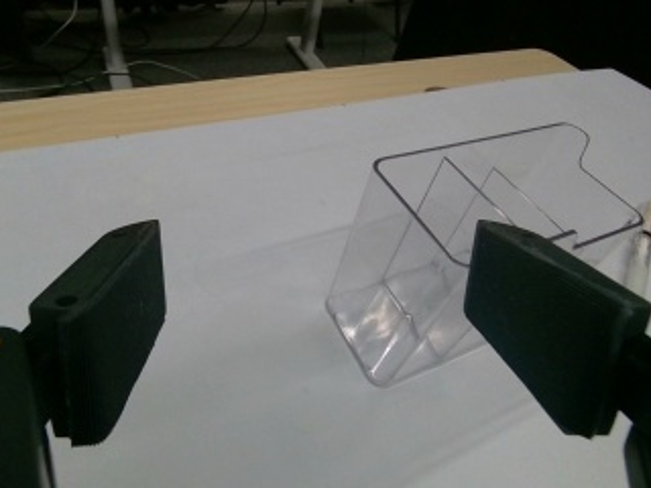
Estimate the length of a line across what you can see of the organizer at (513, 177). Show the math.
Real size ≈ 15.8 cm
Edge pixels: (331, 315), (584, 151)
Size in pixels = √((584 - 331)² + (315 - 151)²) = 302 px
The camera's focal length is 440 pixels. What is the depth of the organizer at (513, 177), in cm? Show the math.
Distance from the camera = focal length × real size / size in pixels = 440 × 15.8 / 302 = 23.0 cm
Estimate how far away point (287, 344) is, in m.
0.238
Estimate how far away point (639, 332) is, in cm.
6.9
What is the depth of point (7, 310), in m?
0.229
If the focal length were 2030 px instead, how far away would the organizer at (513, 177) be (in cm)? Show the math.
Distance from the camera = focal length × real size / size in pixels = 2030 × 15.8 / 302 = 106.2 cm
